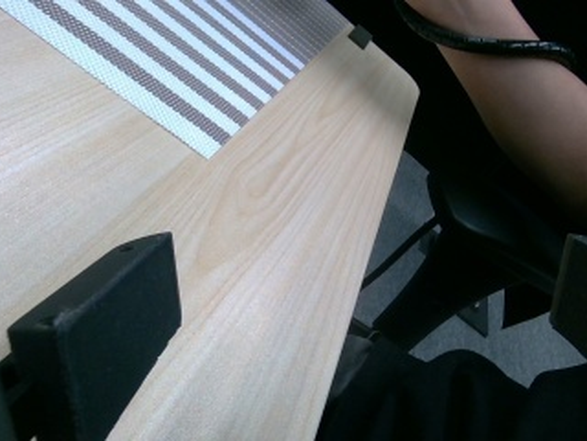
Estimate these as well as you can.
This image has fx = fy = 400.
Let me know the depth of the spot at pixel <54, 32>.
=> roughly 19.1 cm
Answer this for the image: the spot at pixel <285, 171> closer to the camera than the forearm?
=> yes
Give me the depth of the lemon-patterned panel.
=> There isn't a lemon-patterned panel in this view.
